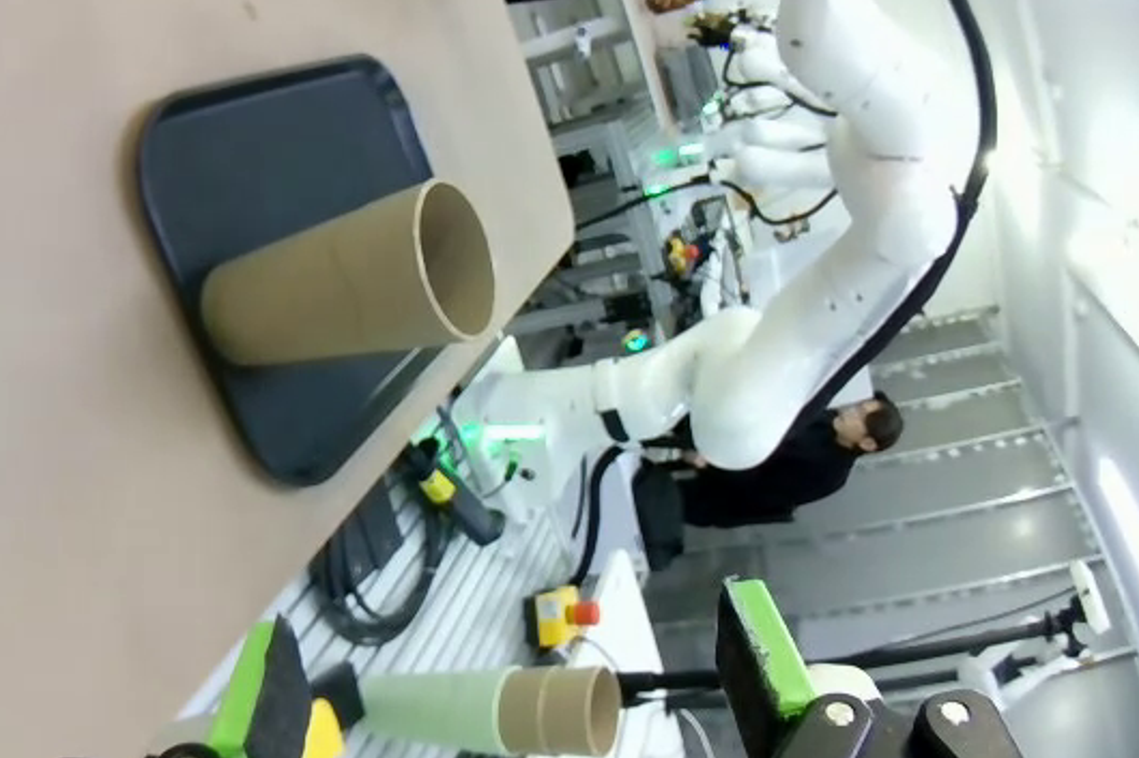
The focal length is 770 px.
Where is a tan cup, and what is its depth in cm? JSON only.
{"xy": [392, 275], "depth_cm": 35.8}
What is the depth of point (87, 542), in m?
0.335
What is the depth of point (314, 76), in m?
0.542
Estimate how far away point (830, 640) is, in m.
3.145
